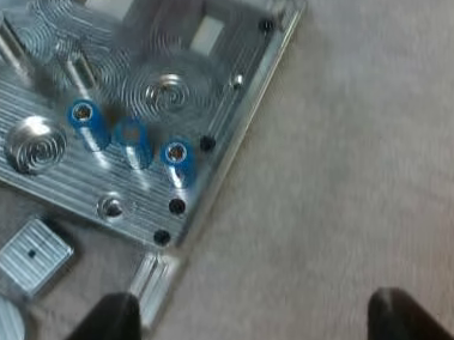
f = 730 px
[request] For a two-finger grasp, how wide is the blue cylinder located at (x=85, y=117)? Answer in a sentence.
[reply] I'd estimate 0.8 in.
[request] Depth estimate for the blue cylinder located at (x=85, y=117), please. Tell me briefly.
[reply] Depth: 17.6 in.
